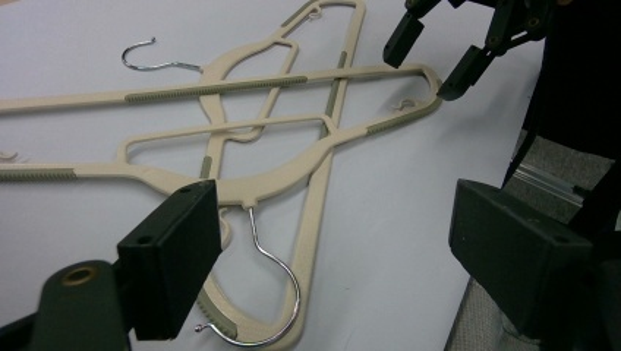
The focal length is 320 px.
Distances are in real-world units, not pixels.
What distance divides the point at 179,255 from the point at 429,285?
6.20 inches

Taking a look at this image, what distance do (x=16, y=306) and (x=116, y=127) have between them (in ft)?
0.42

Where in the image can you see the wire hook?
[298,287]

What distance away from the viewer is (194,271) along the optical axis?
81 millimetres

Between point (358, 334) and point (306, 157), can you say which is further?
point (306, 157)

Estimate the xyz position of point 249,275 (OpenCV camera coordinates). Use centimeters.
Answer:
(-3.4, 5.6, 17.7)

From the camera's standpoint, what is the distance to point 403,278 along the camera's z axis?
18.7 centimetres

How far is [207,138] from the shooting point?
239mm

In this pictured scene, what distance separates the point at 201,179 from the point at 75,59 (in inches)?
7.44

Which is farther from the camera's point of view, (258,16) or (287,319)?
(258,16)

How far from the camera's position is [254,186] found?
21.0 centimetres

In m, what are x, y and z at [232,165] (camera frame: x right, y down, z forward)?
(-0.055, -0.007, 0.224)

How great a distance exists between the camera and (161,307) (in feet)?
0.22

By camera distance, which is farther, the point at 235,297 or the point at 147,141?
the point at 147,141

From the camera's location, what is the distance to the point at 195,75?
28.7 cm

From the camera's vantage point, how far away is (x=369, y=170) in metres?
0.24

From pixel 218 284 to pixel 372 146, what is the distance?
15.2 centimetres

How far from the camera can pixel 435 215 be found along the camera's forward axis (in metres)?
0.22
